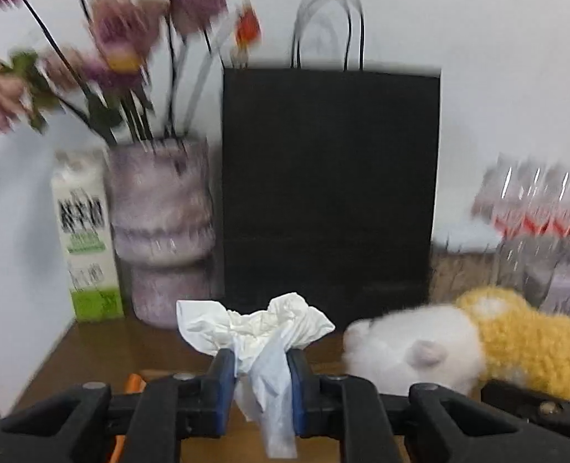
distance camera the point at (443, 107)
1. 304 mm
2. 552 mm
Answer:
2
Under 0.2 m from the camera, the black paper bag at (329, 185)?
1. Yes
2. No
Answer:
2
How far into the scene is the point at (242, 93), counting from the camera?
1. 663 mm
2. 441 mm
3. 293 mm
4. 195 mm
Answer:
2
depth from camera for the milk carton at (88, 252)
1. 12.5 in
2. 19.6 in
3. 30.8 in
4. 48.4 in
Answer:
2
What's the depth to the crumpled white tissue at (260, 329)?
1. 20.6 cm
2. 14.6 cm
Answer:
2
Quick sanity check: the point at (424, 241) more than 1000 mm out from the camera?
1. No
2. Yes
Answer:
1
